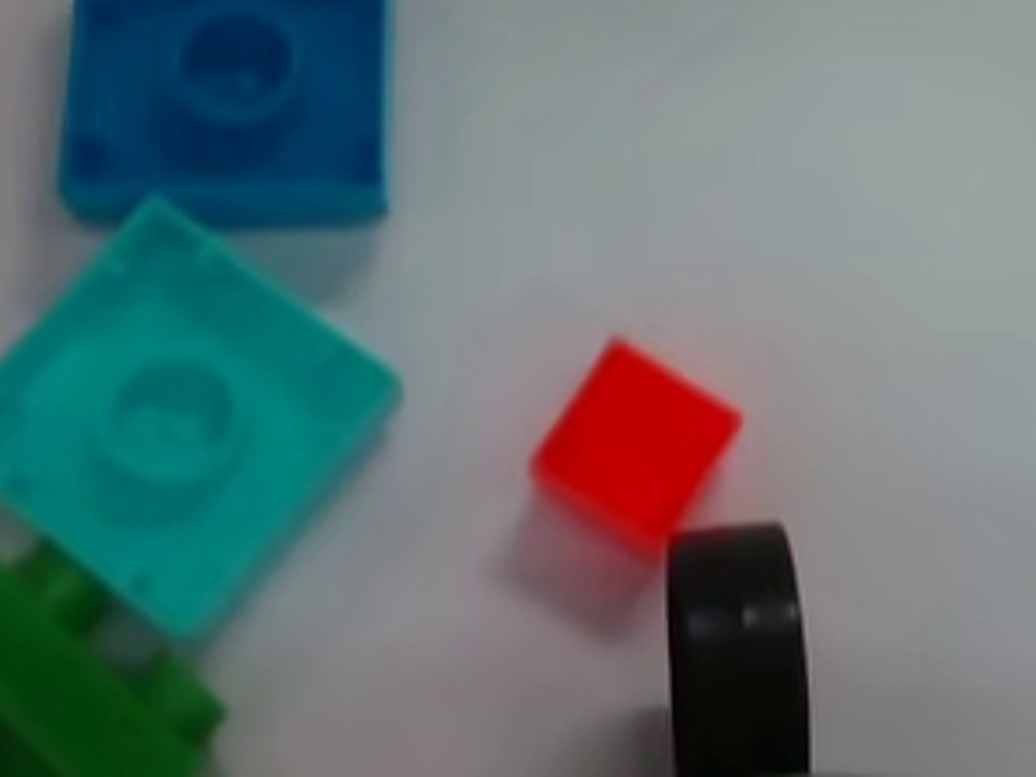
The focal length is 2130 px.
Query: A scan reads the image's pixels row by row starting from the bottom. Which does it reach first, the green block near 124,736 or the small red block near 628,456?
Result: The green block
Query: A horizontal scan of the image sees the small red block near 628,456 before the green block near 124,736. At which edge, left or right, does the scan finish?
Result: Left
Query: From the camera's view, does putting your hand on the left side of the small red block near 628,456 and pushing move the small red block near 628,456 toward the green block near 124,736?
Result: No
